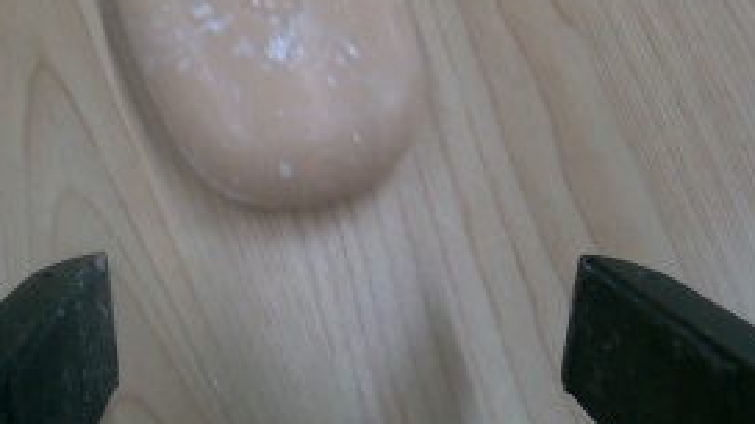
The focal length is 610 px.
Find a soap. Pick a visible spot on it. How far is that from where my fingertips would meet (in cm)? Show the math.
Where the fingertips would meet: at (341, 292), depth ≈ 11.2 cm
Soap: at (270, 29), depth ≈ 11.4 cm
Forward = object depth − fingertip depth = 11.4 − 11.2 = 0.2 cm
Right of the fingertips ≈ -1.3 cm
Down from the fingertips ≈ -5.0 cm
Total distance = √(forward² + right² + down²) = √(0.2² + (-1.3)² + (-5.0)²) = 5.2 cm
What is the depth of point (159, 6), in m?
0.12
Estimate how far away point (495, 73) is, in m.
0.15
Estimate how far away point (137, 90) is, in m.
0.14
